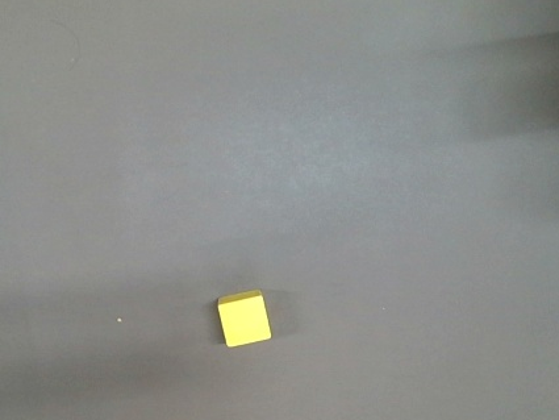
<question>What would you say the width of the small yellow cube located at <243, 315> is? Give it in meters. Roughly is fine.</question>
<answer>approximately 0.05 meters</answer>
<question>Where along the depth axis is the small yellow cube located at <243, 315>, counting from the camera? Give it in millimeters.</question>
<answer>approximately 552 millimeters</answer>
